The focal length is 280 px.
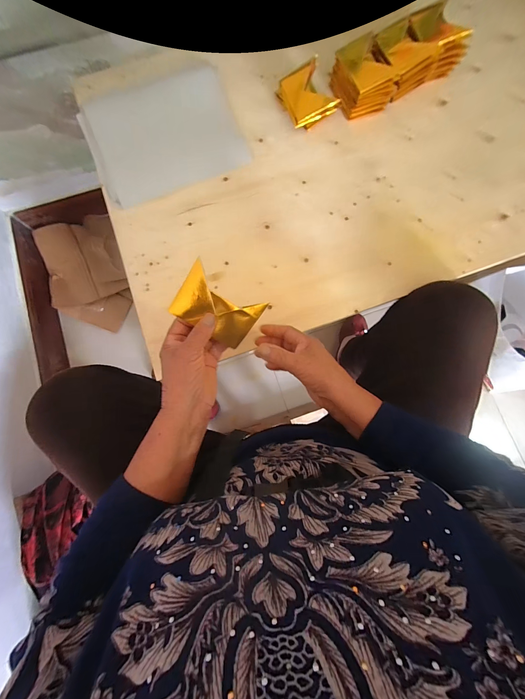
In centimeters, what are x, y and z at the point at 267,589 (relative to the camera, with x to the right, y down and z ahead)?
(0.3, 14.6, 17.1)

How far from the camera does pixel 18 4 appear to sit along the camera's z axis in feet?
1.528

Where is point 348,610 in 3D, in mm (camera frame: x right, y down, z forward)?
(47, 143, 155)

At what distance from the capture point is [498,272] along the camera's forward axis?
0.689m

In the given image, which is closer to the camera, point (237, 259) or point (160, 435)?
point (160, 435)

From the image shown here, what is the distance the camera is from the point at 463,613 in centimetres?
15.3

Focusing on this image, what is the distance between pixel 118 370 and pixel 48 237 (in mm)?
725

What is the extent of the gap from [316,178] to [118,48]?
52.0 centimetres

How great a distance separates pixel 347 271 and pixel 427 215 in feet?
0.595

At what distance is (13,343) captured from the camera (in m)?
0.696

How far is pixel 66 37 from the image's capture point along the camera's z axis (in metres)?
0.504

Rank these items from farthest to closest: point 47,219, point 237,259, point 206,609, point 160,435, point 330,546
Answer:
1. point 47,219
2. point 237,259
3. point 160,435
4. point 330,546
5. point 206,609

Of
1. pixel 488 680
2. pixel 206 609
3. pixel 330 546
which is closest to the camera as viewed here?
pixel 488 680

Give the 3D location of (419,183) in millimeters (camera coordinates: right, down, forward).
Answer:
(284, -302, 496)

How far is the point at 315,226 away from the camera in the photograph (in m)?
0.483

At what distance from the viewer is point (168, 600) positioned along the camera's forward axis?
6.89 inches

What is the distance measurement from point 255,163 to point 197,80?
8.77 inches

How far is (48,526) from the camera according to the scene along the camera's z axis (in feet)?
1.628

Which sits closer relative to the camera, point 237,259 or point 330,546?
point 330,546

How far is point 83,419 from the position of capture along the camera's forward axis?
418 mm

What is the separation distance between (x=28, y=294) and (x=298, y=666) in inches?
39.16

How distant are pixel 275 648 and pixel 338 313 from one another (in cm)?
39.5

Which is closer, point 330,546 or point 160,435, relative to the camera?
point 330,546
